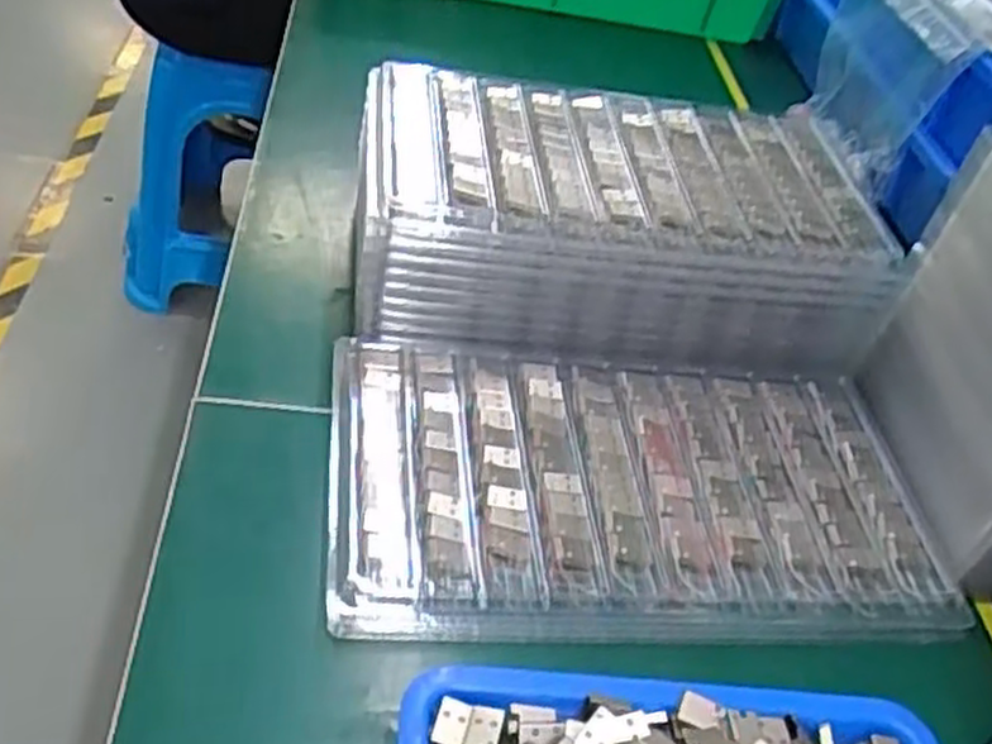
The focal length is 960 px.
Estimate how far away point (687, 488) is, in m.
0.46
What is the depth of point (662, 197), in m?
0.52
